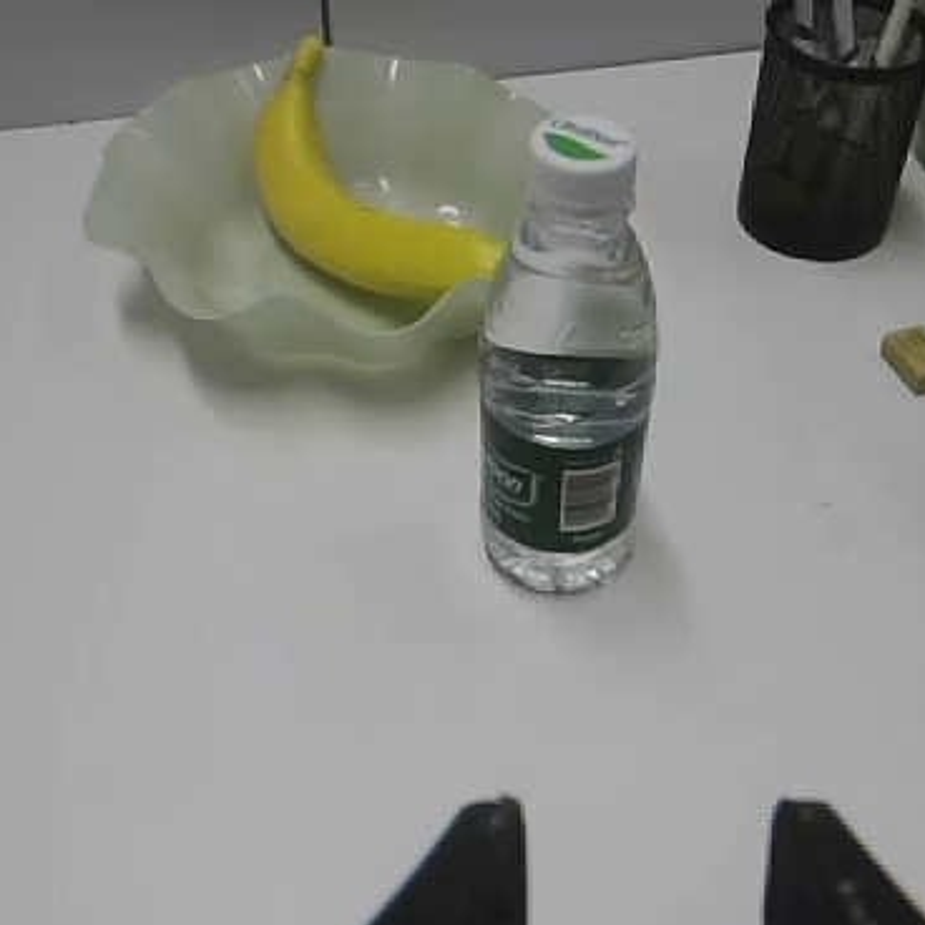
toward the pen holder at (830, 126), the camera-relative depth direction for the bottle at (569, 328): farther
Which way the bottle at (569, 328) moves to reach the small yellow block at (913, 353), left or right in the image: right.
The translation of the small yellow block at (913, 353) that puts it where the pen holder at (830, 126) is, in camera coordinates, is 3.5 cm to the left, 10.5 cm up and 1.2 cm forward.
